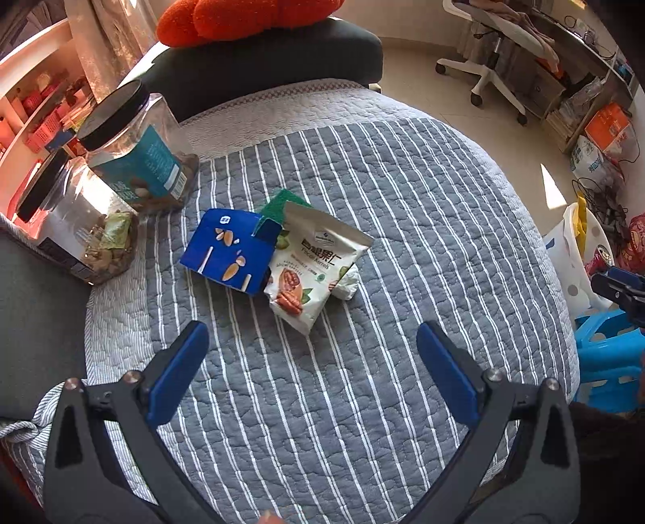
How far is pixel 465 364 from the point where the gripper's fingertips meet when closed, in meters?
0.082

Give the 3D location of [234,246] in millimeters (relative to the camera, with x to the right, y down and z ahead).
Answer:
(-68, -6, 211)

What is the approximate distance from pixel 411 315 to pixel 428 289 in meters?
0.033

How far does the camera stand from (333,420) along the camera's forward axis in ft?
0.605

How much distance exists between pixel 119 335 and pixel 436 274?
14.41 inches

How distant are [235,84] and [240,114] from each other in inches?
2.98

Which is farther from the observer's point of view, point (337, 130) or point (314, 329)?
point (337, 130)

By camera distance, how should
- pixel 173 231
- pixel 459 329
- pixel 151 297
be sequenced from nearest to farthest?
1. pixel 459 329
2. pixel 151 297
3. pixel 173 231

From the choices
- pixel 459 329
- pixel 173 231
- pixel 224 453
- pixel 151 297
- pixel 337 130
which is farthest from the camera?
pixel 337 130

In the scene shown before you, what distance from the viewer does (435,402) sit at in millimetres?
183

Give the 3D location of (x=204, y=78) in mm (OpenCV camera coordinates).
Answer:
(-184, -304, 322)

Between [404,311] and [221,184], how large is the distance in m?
0.257

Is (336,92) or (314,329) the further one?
(336,92)

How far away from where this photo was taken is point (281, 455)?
0.170m

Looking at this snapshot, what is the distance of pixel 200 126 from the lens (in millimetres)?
341

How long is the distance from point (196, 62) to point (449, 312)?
522 mm

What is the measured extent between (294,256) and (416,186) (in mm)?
182

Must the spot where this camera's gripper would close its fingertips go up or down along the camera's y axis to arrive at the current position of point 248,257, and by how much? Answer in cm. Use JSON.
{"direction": "up", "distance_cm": 3.2}

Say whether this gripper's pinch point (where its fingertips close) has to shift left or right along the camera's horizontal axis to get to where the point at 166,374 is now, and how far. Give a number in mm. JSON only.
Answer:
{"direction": "left", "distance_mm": 50}

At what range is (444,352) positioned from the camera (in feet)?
0.266

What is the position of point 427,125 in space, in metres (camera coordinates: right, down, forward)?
(0.183, -0.201, 0.322)

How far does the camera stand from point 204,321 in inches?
8.88

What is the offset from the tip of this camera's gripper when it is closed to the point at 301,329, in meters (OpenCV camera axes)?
(-0.007, 0.026, 0.062)

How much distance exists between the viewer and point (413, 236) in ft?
0.839

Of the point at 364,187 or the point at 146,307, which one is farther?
the point at 364,187

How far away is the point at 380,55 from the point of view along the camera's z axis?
357mm

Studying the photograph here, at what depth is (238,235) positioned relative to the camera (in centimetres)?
21.6
